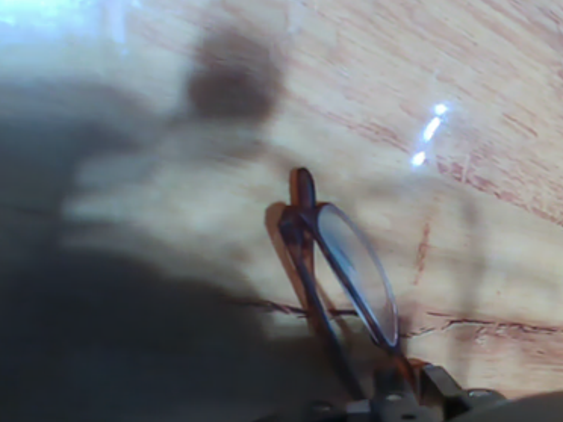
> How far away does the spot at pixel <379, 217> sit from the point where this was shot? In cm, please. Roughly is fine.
Roughly 21 centimeters
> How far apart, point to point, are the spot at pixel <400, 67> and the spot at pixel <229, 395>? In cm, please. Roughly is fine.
Roughly 11 centimeters
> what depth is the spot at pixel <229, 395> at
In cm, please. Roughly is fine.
Roughly 21 centimeters
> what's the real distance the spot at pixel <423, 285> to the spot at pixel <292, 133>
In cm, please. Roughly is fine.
Roughly 7 centimeters
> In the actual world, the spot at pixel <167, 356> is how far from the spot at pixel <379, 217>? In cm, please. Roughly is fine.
Roughly 8 centimeters
